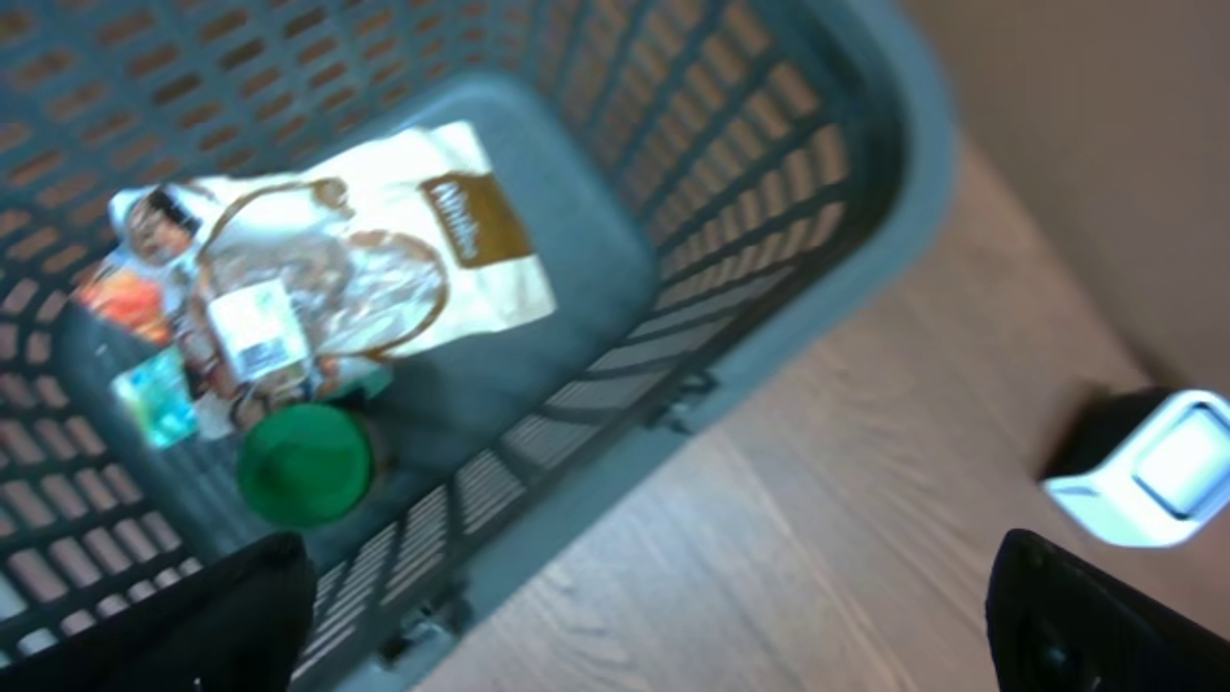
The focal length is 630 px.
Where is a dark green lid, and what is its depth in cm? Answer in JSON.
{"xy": [304, 462], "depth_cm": 32.8}
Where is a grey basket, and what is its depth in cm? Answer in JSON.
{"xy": [715, 133], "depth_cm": 33.6}
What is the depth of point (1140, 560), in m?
0.563
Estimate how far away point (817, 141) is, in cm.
28.0
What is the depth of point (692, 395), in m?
0.202
